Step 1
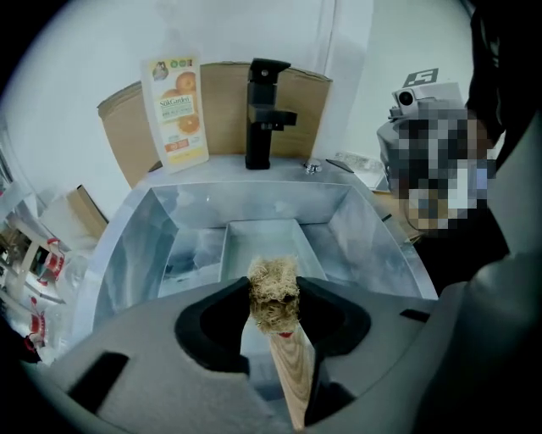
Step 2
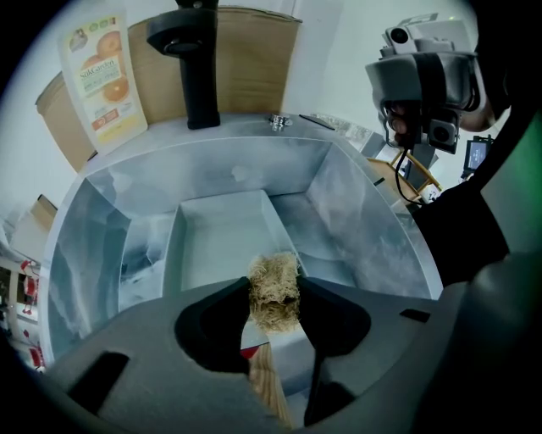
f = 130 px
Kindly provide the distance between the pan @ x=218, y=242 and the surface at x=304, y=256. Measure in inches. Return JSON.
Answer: {"estimate_in": 5.9}
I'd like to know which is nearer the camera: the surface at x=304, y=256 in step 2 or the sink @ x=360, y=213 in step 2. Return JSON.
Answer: {"estimate": "sink @ x=360, y=213 in step 2"}
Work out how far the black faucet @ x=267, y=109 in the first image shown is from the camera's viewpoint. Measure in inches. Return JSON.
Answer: {"estimate_in": 3.5}
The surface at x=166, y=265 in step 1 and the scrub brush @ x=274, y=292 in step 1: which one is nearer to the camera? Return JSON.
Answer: {"estimate": "scrub brush @ x=274, y=292 in step 1"}
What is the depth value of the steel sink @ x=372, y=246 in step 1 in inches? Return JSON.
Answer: {"estimate_in": 7.9}
